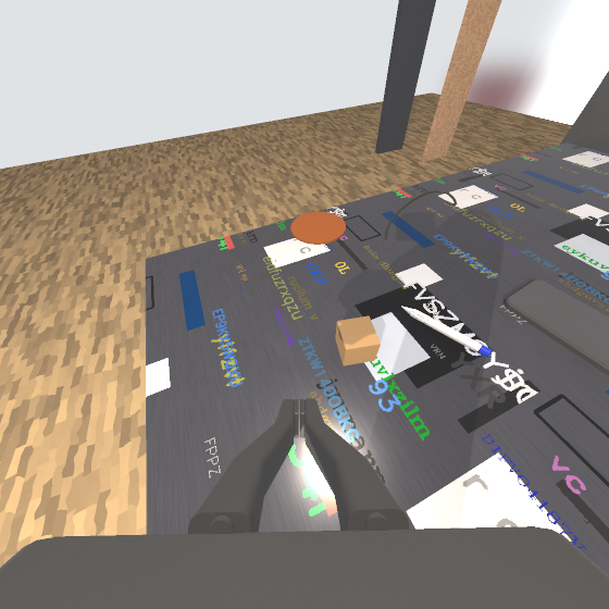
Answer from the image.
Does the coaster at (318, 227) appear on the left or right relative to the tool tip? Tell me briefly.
Going by the photo, right.
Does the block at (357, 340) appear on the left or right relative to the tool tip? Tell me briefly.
Going by the photo, right.
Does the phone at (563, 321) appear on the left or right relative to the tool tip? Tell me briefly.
Going by the photo, right.
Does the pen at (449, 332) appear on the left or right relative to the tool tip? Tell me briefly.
Going by the photo, right.
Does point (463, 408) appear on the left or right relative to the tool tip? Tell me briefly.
Going by the photo, right.
